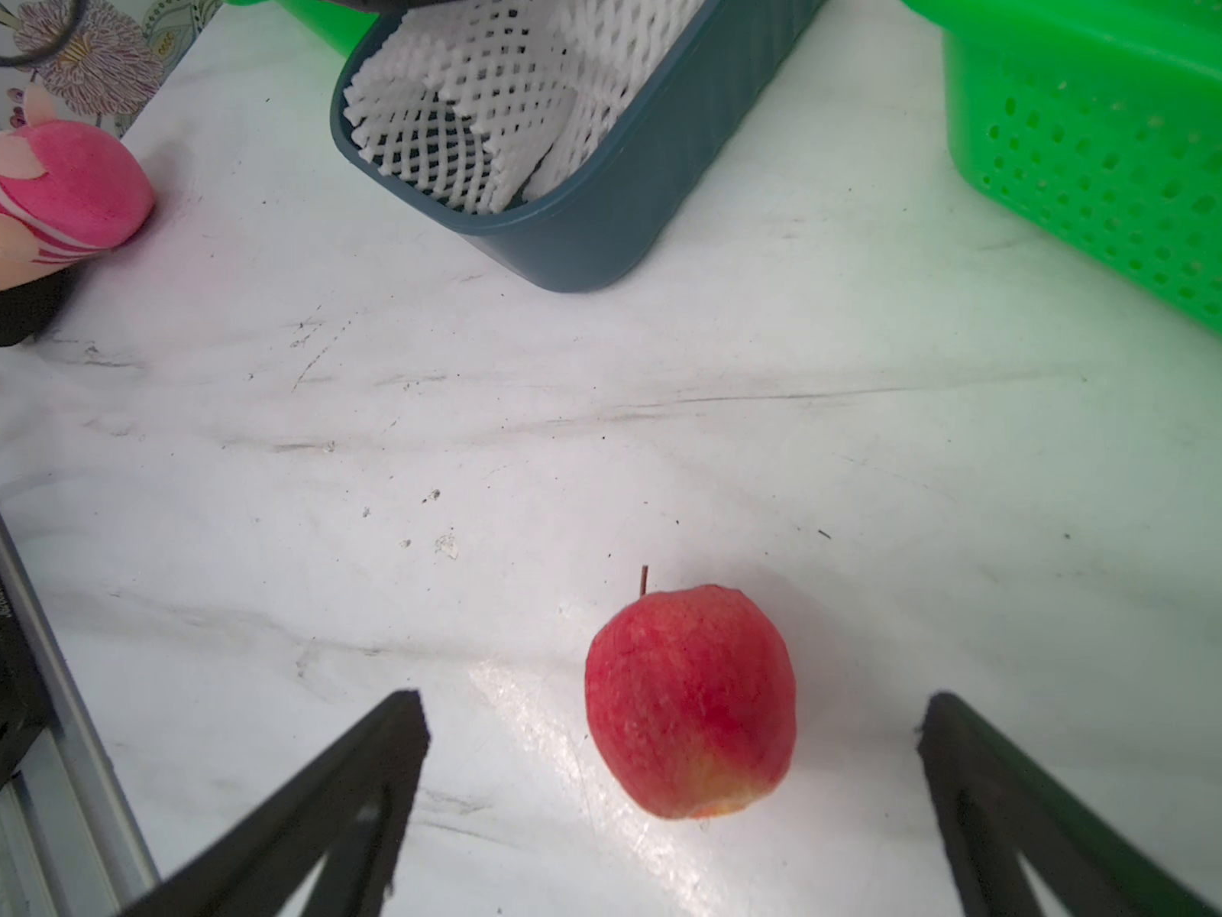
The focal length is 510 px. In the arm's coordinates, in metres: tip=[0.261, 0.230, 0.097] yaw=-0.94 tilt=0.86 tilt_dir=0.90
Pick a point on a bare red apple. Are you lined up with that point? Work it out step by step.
Bare red apple: pixel (690, 679)
Going straight down, the gripper lands at: (713, 713)
Offset right in the image ~ -0.005 m
Offset up in the image ~ 0.008 m
Image right, in the arm's axes = (cos(yaw), sin(yaw)) = (cos(-0.94), sin(-0.94)) = (0.590, -0.808)
Image up, in the arm's axes = (-sin(yaw), cos(yaw)) = (0.808, 0.590)
Move = offset right * image right + offset up * image up = -0.005 * (0.590, -0.808) + 0.008 * (0.808, 0.590) = (0.004, 0.009) m
Target = tip + move = (0.261, 0.230) + (0.004, 0.009) = (0.265, 0.239) m
Length of the move = sqrt(0.004**2 + 0.009**2) = 0.010 m
Lined up (within 0.02 m)? 0.010 < 0.02, so yes
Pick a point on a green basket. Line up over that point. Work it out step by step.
Green basket: pixel (1215, 160)
Going straight down, the gripper lands at: (713, 713)
Offset right in the image ~ 0.118 m
Offset up in the image ~ 0.107 m
Image right, in the arm's axes = (cos(yaw), sin(yaw)) = (cos(-0.94), sin(-0.94)) = (0.590, -0.808)
Image up, in the arm's axes = (-sin(yaw), cos(yaw)) = (0.808, 0.590)
Move = offset right * image right + offset up * image up = 0.118 * (0.590, -0.808) + 0.107 * (0.808, 0.590) = (0.156, -0.032) m
Target = tip + move = (0.261, 0.230) + (0.156, -0.032) = (0.417, 0.198) m
Length of the move = sqrt(0.156**2 + (-0.032)**2) = 0.159 m
Lined up to begin with (within 0.02 m)? 0.159 >= 0.02, so no
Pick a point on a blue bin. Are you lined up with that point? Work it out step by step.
Blue bin: pixel (568, 240)
Going straight down, the gripper lands at: (713, 713)
Offset right in the image ~ -0.053 m
Offset up in the image ~ 0.146 m
Image right, in the arm's axes = (cos(yaw), sin(yaw)) = (cos(-0.94), sin(-0.94)) = (0.590, -0.808)
Image up, in the arm's axes = (-sin(yaw), cos(yaw)) = (0.808, 0.590)
Move = offset right * image right + offset up * image up = -0.053 * (0.590, -0.808) + 0.146 * (0.808, 0.590) = (0.087, 0.129) m
Target = tip + move = (0.261, 0.230) + (0.087, 0.129) = (0.348, 0.359) m
Length of the move = sqrt(0.087**2 + 0.129**2) = 0.156 m
Lined up (within 0.02 m)? 0.156 >= 0.02, so no
